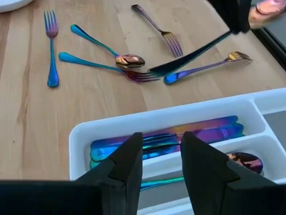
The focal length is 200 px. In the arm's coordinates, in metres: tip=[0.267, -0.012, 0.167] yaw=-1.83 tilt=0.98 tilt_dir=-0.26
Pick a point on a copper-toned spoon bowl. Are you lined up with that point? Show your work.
Copper-toned spoon bowl: pixel (246, 160)
Going straight down, the gripper lands at: (150, 200)
Offset right in the image ≈ 0.126 m
Offset up in the image ≈ 0.044 m
Image right, in the arm's axes = (cos(yaw), sin(yaw)) = (cos(-1.83), sin(-1.83)) = (-0.256, -0.967)
Image up, in the arm's axes = (-sin(yaw), cos(yaw)) = (0.967, -0.256)
Move = offset right × image right + offset up × image up = 0.126 × (-0.256, -0.967) + 0.044 × (0.967, -0.256) = (0.010, -0.133) m
New position = tip + move = (0.267, -0.012) + (0.010, -0.133) = (0.277, -0.145) m
Length of the move = √(0.010² + (-0.133)²) = 0.133 m
Lined up (within 0.02 m)? 0.133 ≥ 0.02, so no
